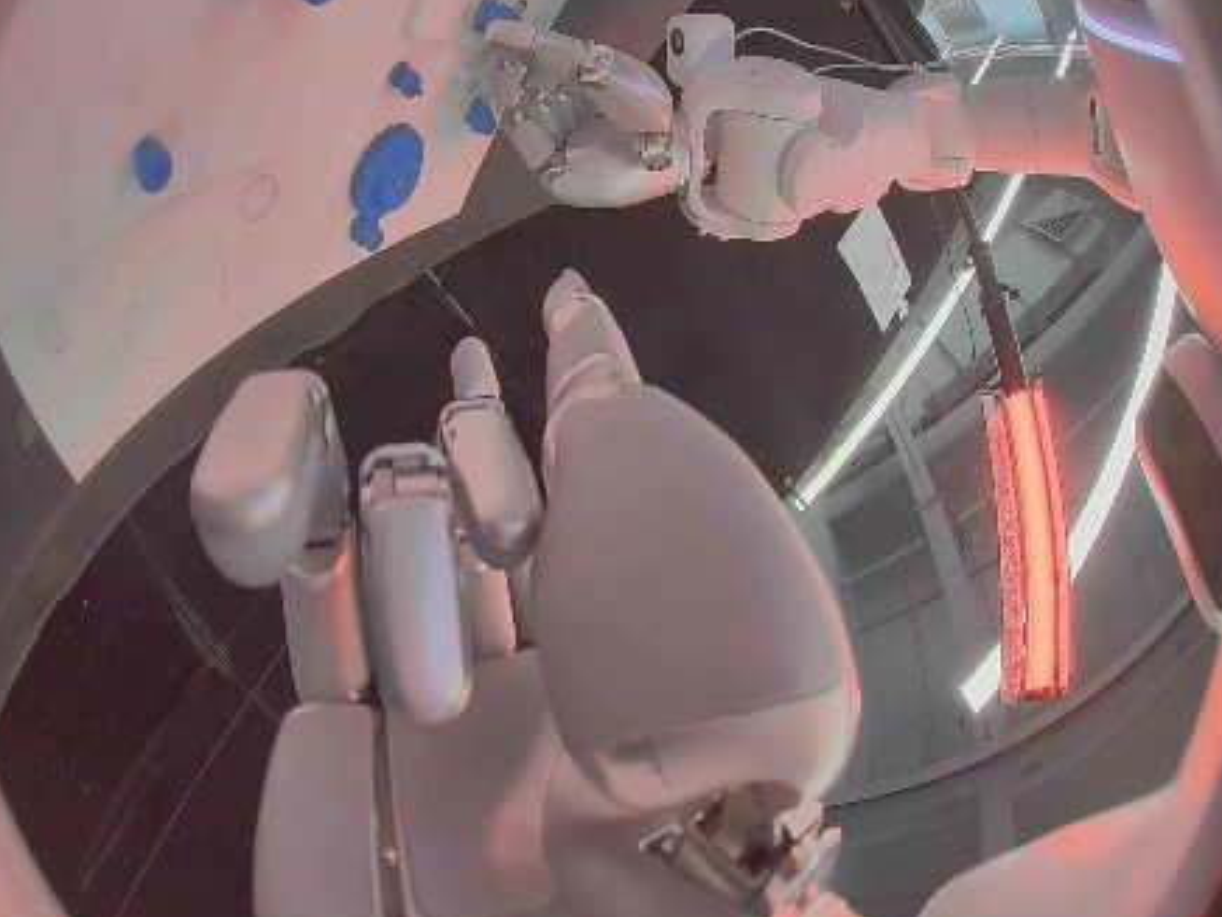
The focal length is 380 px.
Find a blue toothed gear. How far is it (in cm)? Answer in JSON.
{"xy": [385, 175], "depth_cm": 21.1}
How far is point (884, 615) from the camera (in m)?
2.122
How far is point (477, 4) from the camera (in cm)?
17.3
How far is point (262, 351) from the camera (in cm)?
22.2
